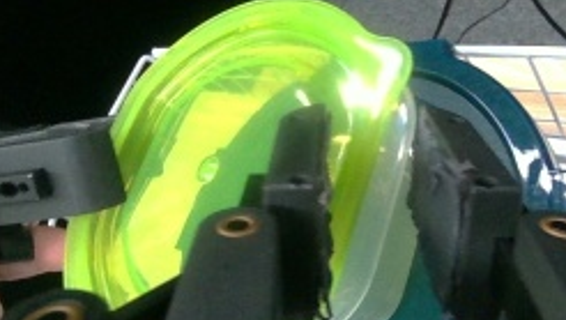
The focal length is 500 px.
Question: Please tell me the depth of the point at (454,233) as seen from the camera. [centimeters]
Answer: 7.8 cm

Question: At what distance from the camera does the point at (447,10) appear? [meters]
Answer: 1.361 m

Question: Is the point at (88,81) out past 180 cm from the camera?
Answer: No

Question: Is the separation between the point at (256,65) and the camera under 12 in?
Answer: Yes

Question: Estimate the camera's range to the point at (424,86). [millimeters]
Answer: 181 mm

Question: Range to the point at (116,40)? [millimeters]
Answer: 1194 mm

